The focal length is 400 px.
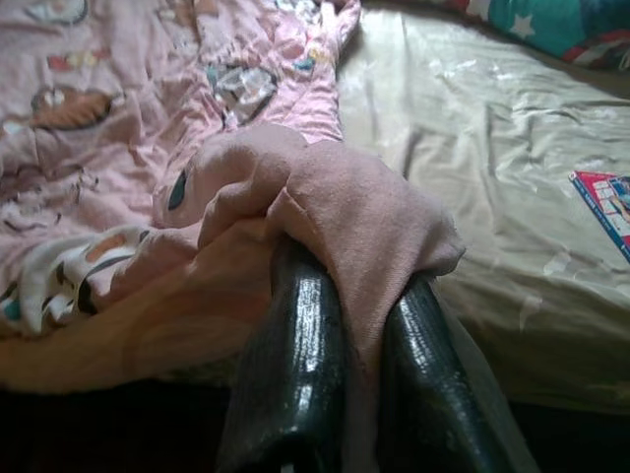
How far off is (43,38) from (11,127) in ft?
1.234

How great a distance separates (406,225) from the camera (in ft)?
0.236

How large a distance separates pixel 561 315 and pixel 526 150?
0.331 m

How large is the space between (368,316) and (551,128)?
0.834 meters

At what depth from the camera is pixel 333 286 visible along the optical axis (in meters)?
0.064

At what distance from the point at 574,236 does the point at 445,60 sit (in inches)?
21.47

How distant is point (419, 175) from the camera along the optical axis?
1.970 feet

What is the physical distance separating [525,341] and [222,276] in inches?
18.09

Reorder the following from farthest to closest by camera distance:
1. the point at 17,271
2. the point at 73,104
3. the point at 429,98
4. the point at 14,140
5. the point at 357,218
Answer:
1. the point at 429,98
2. the point at 73,104
3. the point at 14,140
4. the point at 17,271
5. the point at 357,218

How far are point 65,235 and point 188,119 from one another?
0.911 feet

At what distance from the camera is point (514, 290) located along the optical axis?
1.546 ft

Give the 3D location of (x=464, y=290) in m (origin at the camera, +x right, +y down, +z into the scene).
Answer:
(0.174, 0.066, 0.468)

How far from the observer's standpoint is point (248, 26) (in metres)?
0.888

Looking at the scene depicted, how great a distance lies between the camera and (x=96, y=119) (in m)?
0.583

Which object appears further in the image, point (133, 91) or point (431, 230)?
point (133, 91)

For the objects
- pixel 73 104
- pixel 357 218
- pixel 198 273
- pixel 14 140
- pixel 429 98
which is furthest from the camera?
pixel 429 98

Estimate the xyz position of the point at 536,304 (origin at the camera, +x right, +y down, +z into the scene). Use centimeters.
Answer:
(26.1, 8.2, 46.6)

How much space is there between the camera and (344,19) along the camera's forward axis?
87.9cm

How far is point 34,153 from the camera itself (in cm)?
50.7

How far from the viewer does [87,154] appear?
55.9 centimetres

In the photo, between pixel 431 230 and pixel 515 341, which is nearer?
pixel 431 230

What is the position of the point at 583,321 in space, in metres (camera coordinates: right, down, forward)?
(0.315, 0.103, 0.464)

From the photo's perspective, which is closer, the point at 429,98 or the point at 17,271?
the point at 17,271
